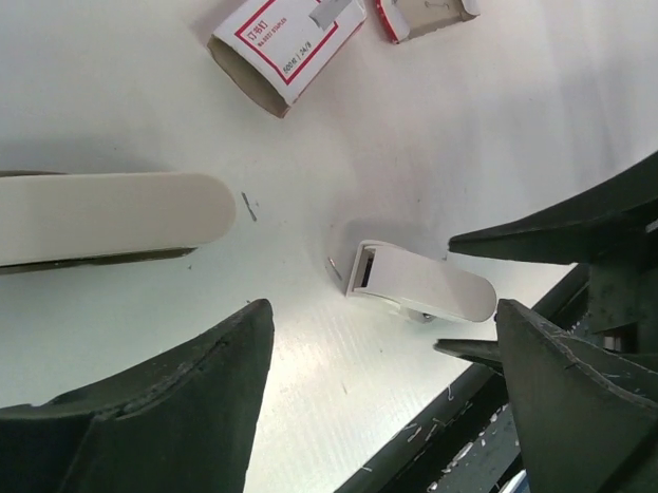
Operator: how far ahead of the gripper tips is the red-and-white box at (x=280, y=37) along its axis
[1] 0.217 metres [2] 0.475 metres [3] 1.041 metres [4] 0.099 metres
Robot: 4
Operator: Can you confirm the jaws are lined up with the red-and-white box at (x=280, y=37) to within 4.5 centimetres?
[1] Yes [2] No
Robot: 2
